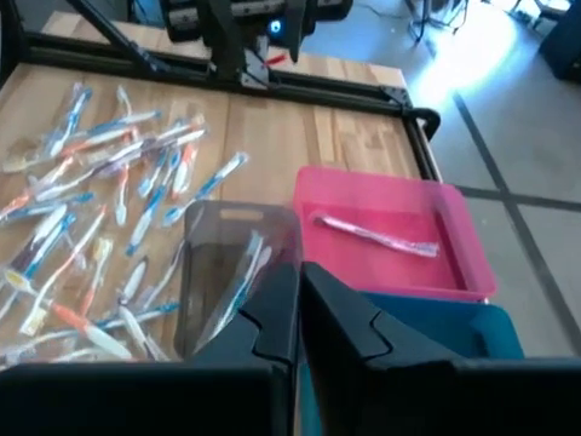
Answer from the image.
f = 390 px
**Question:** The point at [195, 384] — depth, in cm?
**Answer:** About 3.5cm.

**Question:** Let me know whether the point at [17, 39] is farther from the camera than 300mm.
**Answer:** Yes.

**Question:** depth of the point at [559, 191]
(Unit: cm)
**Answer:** About 222.1cm.

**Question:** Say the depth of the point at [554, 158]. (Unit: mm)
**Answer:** About 2410mm.

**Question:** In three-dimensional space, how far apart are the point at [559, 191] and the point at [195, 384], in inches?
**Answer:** About 104.1in.

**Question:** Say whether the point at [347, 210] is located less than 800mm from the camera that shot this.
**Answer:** Yes.

